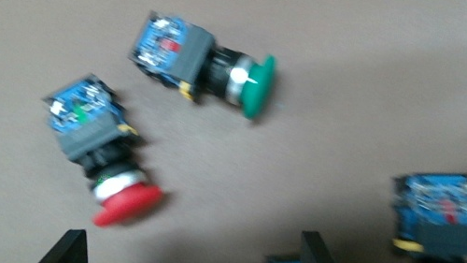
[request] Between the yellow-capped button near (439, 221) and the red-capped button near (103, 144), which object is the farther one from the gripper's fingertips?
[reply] the yellow-capped button
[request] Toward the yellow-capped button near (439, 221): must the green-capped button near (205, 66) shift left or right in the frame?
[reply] right
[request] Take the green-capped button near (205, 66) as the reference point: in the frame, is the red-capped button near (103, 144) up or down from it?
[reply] down
